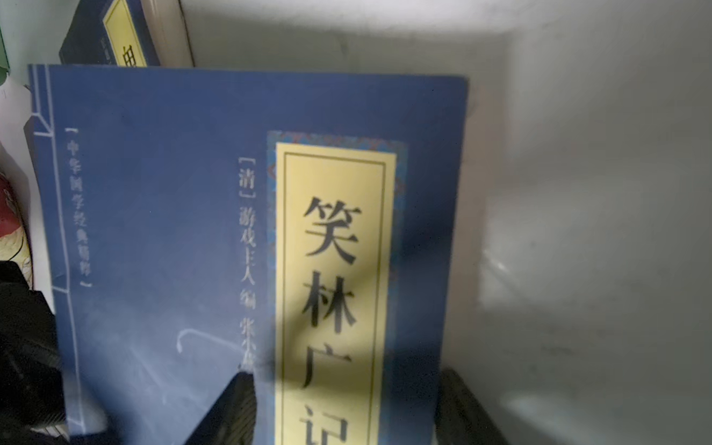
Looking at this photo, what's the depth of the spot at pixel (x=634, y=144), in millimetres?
62 mm.
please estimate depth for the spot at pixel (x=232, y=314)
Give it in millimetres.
104 mm.
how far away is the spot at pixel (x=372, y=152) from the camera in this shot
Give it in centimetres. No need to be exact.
8 cm.
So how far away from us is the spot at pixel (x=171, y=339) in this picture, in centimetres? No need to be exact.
12 cm.
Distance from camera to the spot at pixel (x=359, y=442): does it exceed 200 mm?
No.
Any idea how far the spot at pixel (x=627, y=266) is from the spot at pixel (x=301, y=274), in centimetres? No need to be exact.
7 cm.
